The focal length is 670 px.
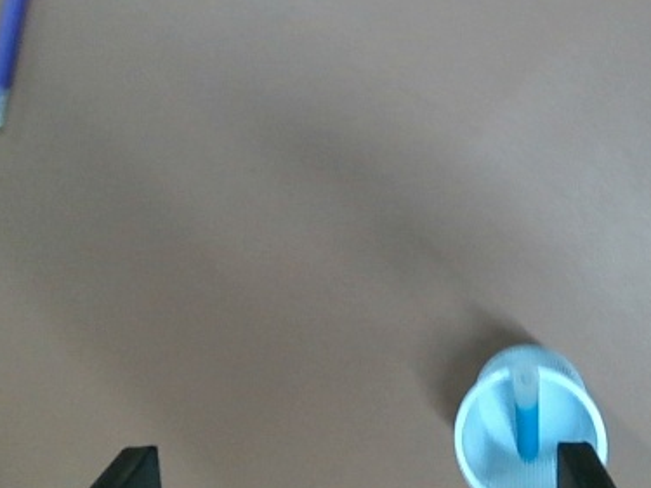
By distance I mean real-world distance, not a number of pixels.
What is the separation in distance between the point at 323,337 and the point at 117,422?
19.8 centimetres

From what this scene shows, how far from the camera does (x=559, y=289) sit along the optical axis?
0.473 metres

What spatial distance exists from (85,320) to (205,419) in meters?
0.135

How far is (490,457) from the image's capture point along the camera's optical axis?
17.86 inches

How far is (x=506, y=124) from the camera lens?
0.481m

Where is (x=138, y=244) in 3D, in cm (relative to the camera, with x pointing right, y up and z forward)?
(-15.4, 0.1, 58.1)

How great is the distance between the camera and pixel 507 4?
1.567 feet

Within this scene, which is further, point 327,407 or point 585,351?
point 327,407

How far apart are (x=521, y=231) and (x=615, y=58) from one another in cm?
14.2

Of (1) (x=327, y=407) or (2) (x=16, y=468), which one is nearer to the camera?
(1) (x=327, y=407)

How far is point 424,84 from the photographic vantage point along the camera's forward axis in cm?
50.0

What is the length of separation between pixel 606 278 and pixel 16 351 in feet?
1.636

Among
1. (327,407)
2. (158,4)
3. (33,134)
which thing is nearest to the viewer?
(327,407)

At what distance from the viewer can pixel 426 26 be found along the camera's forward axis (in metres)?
0.498

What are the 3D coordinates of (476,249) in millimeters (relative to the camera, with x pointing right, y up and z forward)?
(112, -4, 491)

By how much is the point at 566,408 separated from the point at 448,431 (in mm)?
91

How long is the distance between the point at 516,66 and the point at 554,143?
6.3 centimetres

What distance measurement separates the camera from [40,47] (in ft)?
1.989

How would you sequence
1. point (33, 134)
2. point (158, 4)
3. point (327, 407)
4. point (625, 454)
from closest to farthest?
point (625, 454)
point (327, 407)
point (158, 4)
point (33, 134)

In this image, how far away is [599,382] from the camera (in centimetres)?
46.6

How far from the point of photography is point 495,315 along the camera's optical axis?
1.603ft

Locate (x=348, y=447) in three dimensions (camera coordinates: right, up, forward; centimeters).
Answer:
(1.9, -15.6, 52.8)

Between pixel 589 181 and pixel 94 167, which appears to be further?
pixel 94 167
